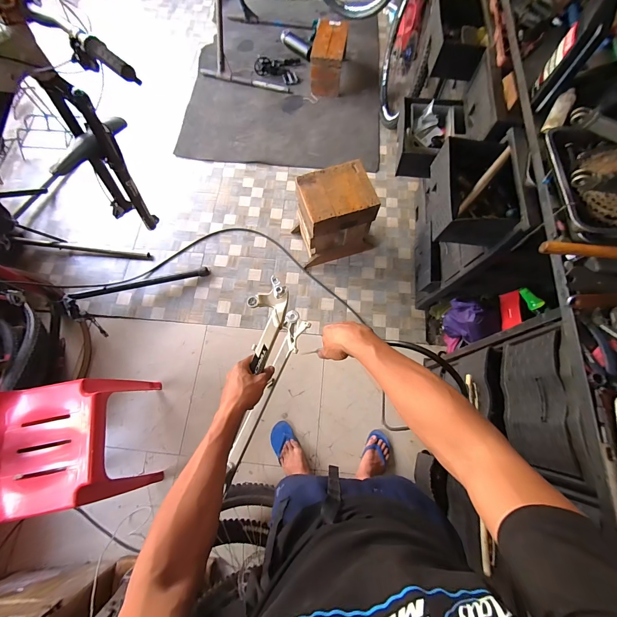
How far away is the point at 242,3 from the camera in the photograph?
2.05 metres

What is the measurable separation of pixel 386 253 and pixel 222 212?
958 mm

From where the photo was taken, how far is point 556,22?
0.92 metres

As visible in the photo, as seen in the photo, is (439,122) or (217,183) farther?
(217,183)

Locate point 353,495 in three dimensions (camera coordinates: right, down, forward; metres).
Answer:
(0.081, 0.333, 0.530)

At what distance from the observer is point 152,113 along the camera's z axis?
1834mm

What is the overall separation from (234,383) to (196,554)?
0.801 ft

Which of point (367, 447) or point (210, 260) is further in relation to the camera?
point (210, 260)

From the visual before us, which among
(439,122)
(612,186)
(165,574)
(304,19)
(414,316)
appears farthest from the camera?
(304,19)

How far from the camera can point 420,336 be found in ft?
4.95

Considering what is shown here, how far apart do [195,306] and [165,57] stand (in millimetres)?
1843

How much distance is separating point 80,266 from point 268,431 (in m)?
1.31

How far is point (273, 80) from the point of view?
6.548 feet

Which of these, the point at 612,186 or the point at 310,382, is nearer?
the point at 612,186

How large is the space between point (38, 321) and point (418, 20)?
9.090 feet

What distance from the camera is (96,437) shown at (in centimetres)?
96.5

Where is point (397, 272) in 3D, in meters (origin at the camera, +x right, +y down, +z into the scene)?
(0.483, -0.197, 1.614)

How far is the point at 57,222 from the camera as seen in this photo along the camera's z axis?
1670 millimetres

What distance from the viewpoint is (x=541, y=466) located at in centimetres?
67.7

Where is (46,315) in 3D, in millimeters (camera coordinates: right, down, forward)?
(-1196, 30, 1363)

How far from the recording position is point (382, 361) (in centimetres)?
44.6

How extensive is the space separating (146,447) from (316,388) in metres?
0.81

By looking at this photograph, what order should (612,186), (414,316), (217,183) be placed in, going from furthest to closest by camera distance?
(217,183)
(414,316)
(612,186)
